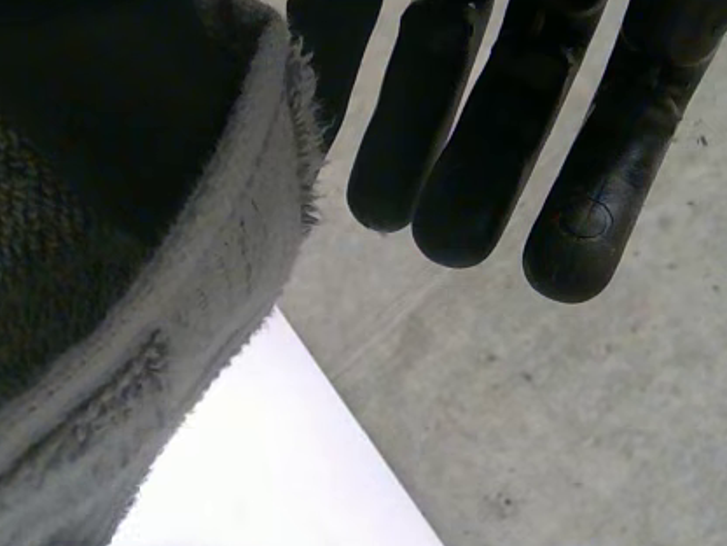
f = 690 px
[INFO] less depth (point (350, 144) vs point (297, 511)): point (297, 511)
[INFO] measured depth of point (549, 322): 650 mm
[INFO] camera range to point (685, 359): 594 mm
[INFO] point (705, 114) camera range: 615 mm
